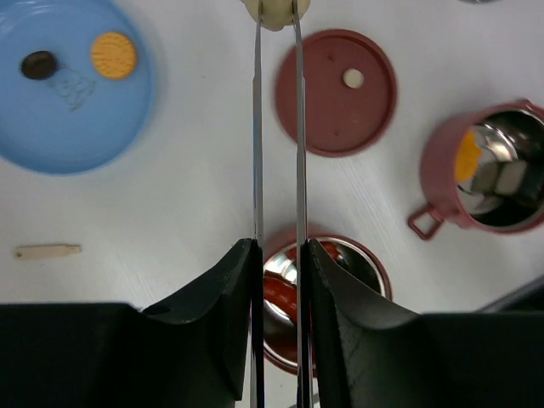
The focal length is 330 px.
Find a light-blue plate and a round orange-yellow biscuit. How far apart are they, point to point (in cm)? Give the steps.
Light-blue plate: pixel (66, 123), depth: about 36.4 cm
Round orange-yellow biscuit: pixel (114, 55), depth: about 35.1 cm
Offset in the image plane: about 9.1 cm
Depth offset = 36.4 - 35.1 = 1.3 cm
Straight-line distance = sqrt(offset in the image plane^2 + depth offset^2) = sqrt(9.1^2 + 1.3^2) = 9.2 cm
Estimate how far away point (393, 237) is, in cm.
41.9
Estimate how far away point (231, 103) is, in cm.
38.4
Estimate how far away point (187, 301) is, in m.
0.080
